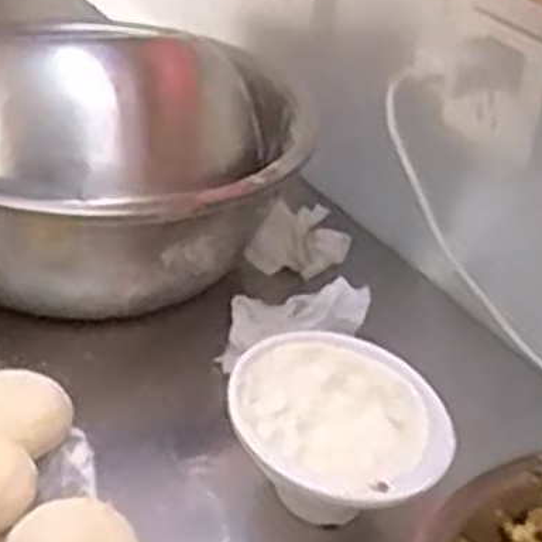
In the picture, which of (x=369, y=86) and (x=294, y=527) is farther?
(x=369, y=86)

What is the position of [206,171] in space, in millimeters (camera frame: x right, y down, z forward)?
(-44, -67, 704)

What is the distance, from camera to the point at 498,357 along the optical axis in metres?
0.787

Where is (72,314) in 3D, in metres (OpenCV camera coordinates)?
(-0.136, 0.029, 0.706)

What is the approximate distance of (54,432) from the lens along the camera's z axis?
59.7 cm

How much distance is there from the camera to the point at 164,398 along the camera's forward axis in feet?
2.166

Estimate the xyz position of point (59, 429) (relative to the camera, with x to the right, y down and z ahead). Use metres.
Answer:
(-0.122, 0.092, 0.599)

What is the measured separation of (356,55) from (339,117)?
60 mm

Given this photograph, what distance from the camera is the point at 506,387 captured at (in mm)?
781

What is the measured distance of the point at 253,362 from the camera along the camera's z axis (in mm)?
607

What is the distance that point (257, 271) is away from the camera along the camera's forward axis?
2.637ft

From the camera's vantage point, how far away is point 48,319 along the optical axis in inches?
27.69

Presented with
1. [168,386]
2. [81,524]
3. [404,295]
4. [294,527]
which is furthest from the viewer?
[404,295]

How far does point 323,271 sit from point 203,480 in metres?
0.234

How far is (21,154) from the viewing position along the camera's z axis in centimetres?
67.9

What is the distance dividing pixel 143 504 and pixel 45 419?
0.074m

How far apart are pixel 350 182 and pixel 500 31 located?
246mm

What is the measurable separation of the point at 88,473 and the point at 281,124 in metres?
0.309

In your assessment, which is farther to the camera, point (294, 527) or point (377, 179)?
point (377, 179)

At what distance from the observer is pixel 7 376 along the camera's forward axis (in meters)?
0.610

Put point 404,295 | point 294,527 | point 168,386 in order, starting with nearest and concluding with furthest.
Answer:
point 294,527 → point 168,386 → point 404,295

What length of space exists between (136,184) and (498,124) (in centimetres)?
24.0

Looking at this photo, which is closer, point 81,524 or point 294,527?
point 81,524
